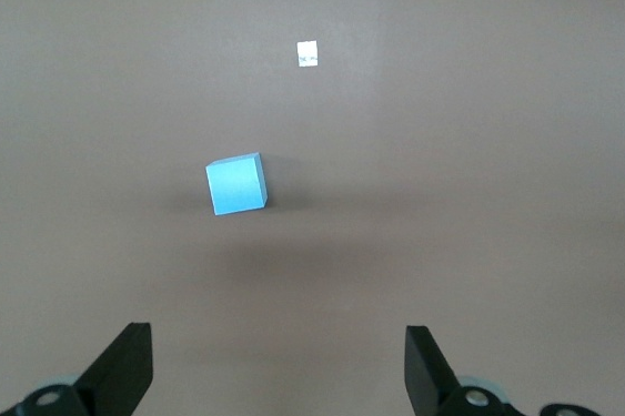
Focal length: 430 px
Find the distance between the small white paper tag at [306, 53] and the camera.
approx. 54.3 centimetres

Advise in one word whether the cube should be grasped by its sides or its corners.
Sides

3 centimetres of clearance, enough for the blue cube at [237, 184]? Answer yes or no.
no

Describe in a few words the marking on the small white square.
Faint dark marks near its lower edge.

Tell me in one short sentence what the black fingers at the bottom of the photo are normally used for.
They are used for gripping and picking up objects.

